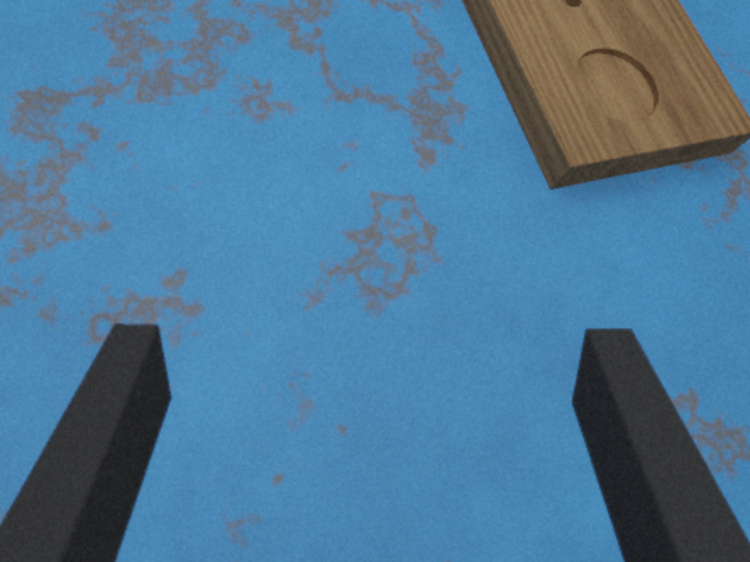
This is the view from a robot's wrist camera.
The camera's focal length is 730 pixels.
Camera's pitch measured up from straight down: 26°
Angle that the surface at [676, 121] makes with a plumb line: 90°
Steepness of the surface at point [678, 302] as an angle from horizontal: 0°
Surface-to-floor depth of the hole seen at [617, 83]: 4 mm
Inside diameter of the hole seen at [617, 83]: 45 mm
